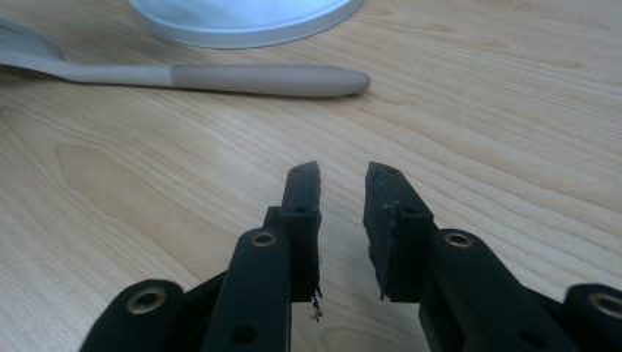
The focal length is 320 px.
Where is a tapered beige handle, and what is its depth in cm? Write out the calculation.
Location: (283, 79)
Edge pixels: (172, 80), (368, 80)
Apparent size = 368 - 172 = 196 px
Physical size: about 12.0 cm
Depth = focal length * physical size / apparent size = 320 * 12.0 / 196 = 19.6 cm
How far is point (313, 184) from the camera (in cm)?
9.1
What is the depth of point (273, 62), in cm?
21.7
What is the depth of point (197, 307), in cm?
6.4
